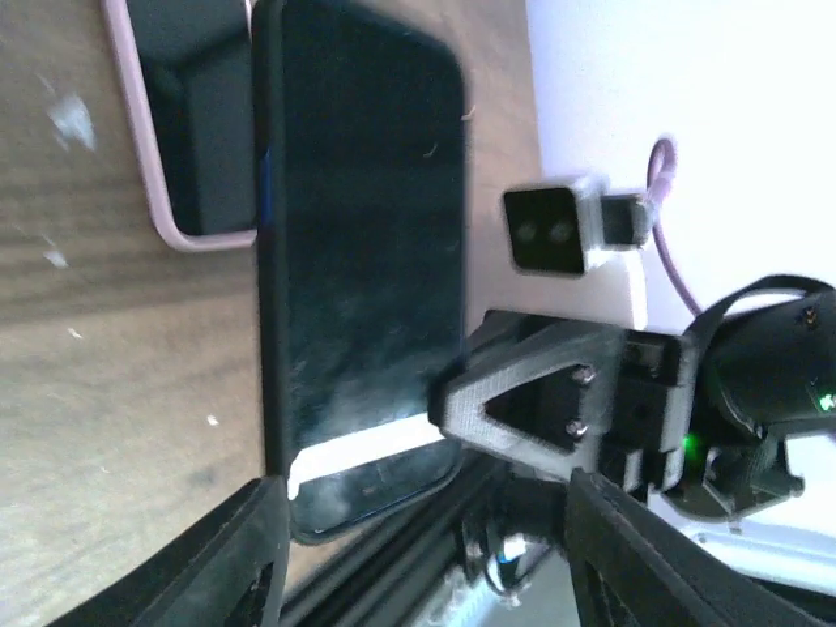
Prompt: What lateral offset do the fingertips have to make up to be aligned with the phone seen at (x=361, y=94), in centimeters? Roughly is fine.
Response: 2 cm to the left, approximately.

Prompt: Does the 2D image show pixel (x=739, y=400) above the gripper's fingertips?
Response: Yes.

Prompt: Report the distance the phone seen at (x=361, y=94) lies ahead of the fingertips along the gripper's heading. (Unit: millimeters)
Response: Around 80 mm forward.

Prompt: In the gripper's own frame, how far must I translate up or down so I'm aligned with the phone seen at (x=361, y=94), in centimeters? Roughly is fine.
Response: The gripper should go 7 cm up.

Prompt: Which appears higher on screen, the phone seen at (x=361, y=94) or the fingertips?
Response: In the camera image, the phone seen at (x=361, y=94) appears higher than the fingertips.

